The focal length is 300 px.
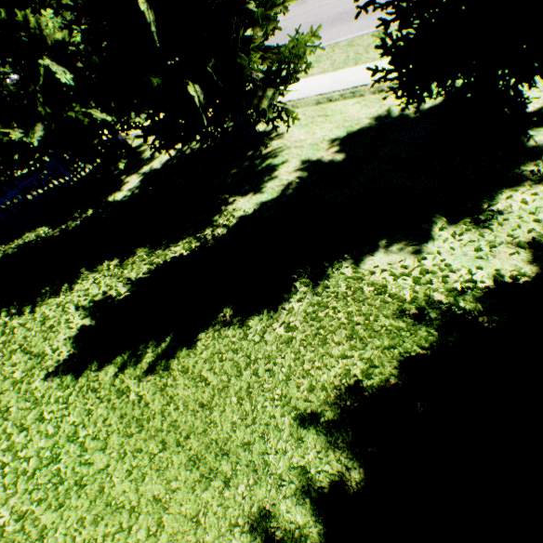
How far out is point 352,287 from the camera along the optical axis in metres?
4.27

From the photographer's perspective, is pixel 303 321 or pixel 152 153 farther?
pixel 152 153

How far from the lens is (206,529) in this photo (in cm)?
292

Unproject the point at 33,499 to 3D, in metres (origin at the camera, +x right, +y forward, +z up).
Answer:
(-2.90, 3.68, -2.78)

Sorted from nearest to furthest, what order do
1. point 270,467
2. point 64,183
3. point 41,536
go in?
point 270,467
point 41,536
point 64,183

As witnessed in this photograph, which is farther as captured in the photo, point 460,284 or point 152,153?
point 152,153

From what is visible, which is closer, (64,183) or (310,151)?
(310,151)

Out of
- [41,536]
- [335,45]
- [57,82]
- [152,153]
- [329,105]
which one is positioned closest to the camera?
[41,536]

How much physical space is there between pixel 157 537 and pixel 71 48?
37.1ft

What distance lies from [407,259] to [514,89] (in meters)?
3.19

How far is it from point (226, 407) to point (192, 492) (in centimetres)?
85

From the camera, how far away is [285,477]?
9.97 ft

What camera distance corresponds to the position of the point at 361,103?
7392 millimetres

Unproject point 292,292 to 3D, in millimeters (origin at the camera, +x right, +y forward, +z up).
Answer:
(311, 4462, -308)

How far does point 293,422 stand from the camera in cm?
327

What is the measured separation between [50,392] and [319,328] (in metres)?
4.37

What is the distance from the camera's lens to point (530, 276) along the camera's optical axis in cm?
363

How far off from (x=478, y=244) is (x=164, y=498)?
499 centimetres

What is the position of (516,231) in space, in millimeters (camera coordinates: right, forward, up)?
(3315, 4075, 539)

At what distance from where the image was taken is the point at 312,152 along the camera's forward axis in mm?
7072

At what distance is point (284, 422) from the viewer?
3345 millimetres

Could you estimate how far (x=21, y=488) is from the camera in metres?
3.84

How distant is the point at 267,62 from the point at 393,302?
6255mm
